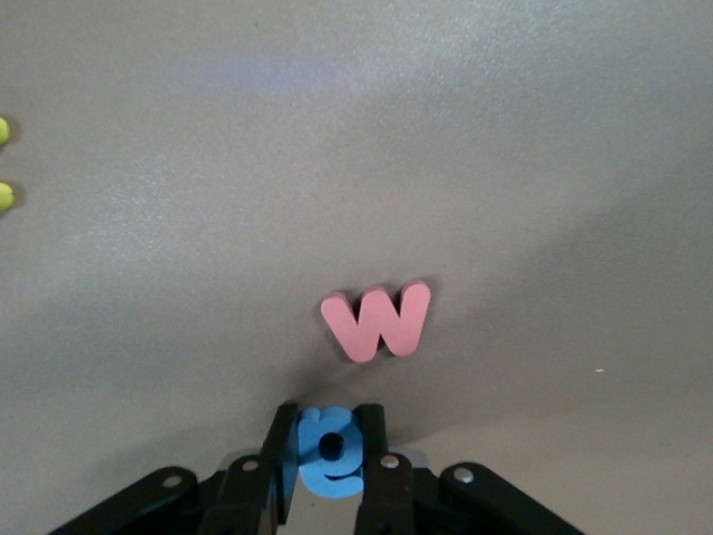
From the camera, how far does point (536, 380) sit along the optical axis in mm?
152

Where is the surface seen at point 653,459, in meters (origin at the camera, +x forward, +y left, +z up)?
(0.160, -0.110, -0.072)

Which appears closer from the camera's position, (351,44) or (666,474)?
(351,44)

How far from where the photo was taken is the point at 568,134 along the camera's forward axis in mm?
135

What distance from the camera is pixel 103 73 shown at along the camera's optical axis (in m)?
0.128

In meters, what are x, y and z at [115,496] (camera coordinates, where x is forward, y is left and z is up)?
(0.102, 0.058, -0.054)

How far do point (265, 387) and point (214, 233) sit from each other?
56 mm

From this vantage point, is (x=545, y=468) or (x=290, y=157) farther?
(x=545, y=468)

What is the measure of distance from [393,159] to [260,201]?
4.4 cm

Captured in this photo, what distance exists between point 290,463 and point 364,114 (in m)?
0.111

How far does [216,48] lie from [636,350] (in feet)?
0.561

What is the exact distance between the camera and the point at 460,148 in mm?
135

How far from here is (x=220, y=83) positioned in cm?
12.9

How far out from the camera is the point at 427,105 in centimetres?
13.2

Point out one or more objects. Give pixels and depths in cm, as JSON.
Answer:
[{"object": "small blue letter", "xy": [332, 450], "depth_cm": 14.8}]

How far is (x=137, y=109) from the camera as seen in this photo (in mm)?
130

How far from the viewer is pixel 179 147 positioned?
133mm
